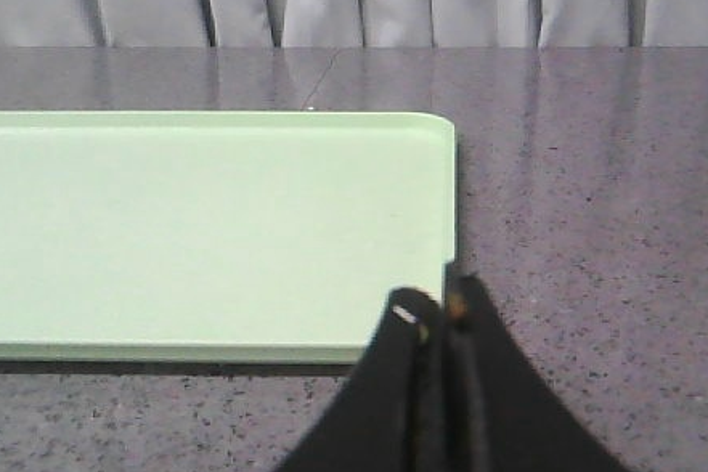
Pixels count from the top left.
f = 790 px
Can you tell me the distance from the gripper's fingers to the tray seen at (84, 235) (m)? Tell me briefly.
Answer: 0.312 m, roughly.
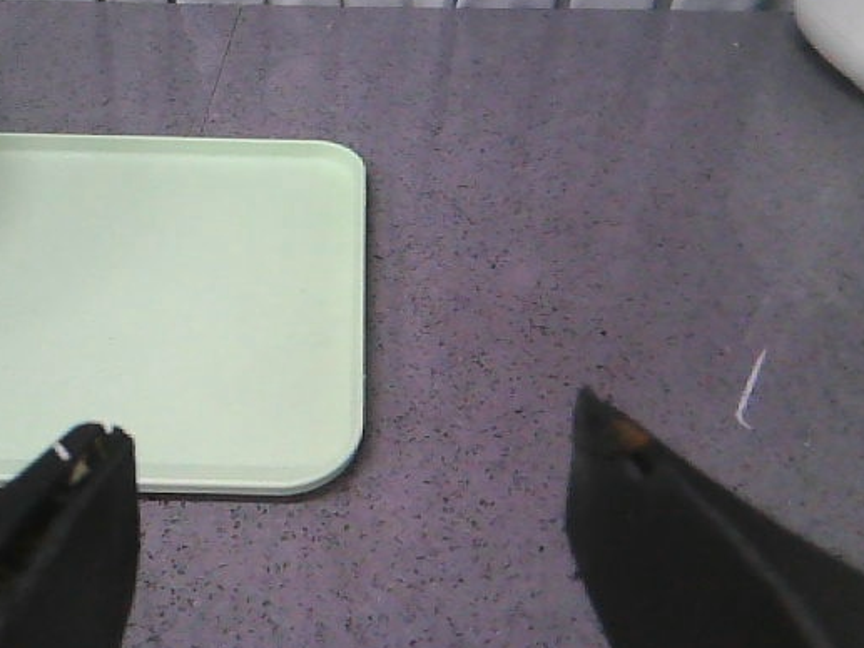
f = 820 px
Can you tell me the distance from the gripper's fingers to the tray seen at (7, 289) (m)? Tell me briefly.
Answer: 0.357 m, roughly.
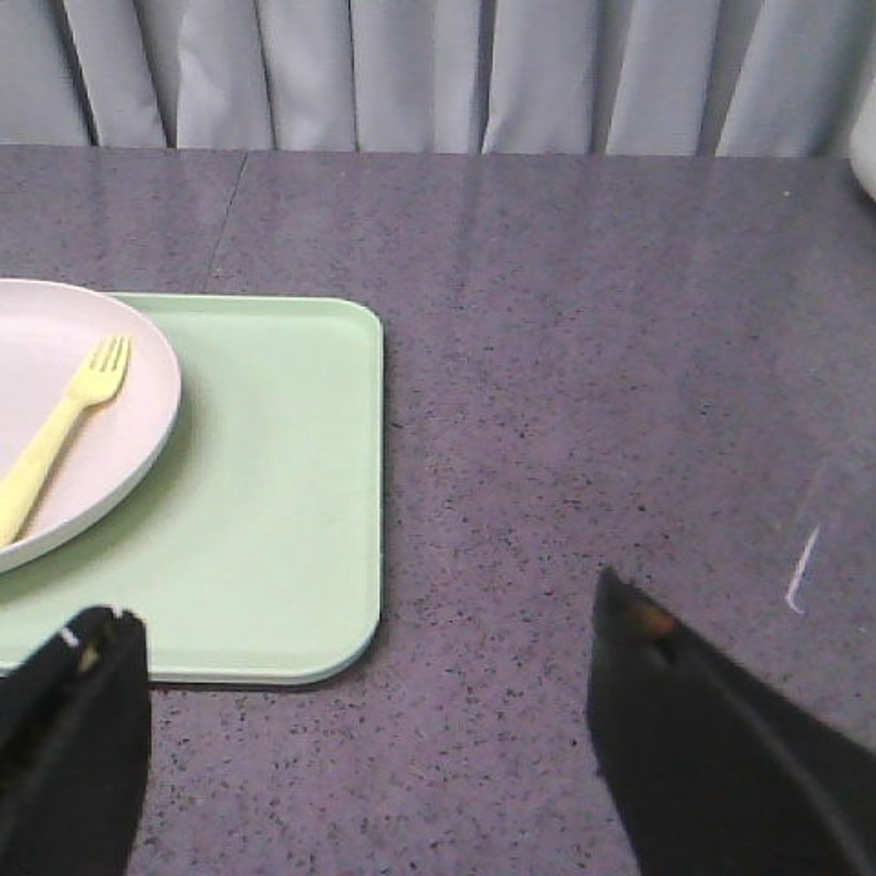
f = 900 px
Can you tell me the distance from the gripper's fingers to the small pale-yellow plastic fork (m)? Tell me briefly.
Answer: 0.320 m, roughly.
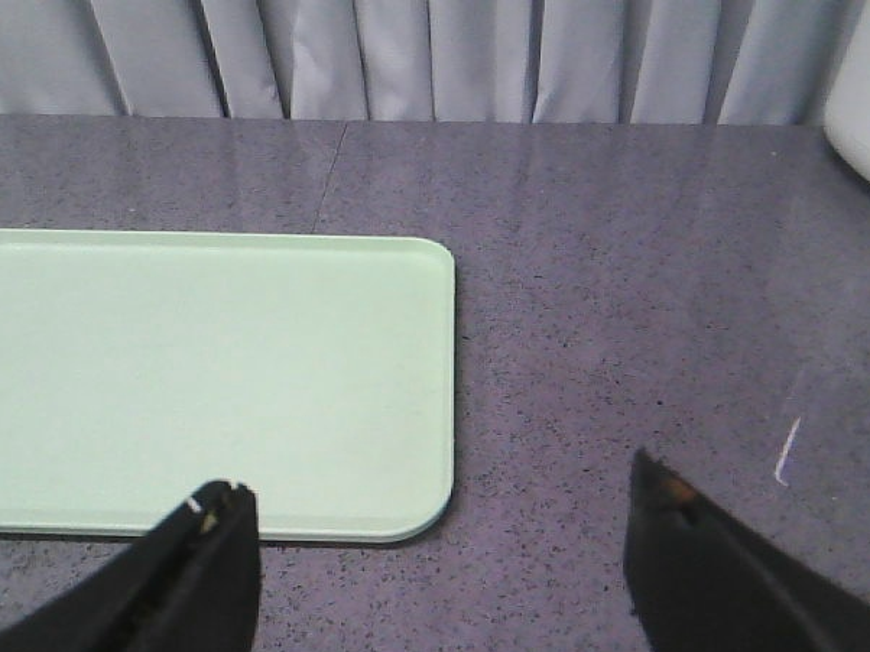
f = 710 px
Can you tell me the distance from the gripper's fingers to the tray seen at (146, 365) (m)? Tell me briefly.
Answer: 0.360 m, roughly.
